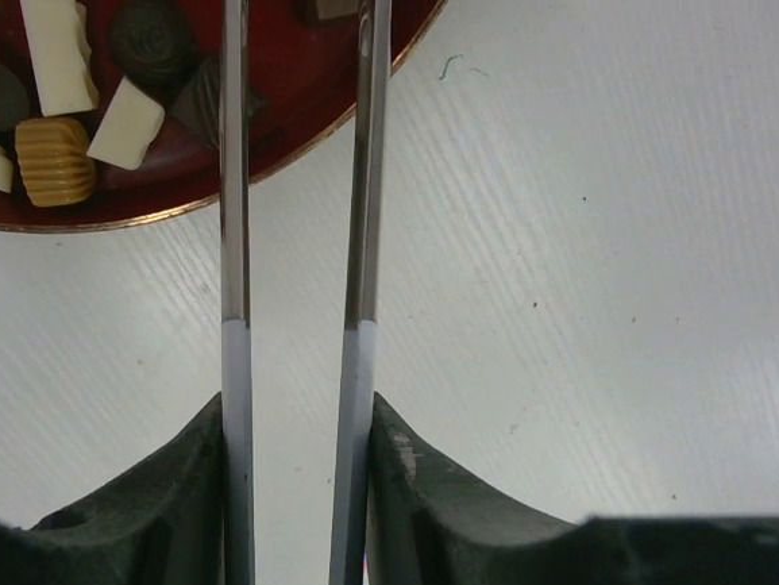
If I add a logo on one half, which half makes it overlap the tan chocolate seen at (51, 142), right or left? left
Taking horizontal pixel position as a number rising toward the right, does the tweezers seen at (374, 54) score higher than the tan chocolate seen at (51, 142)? yes
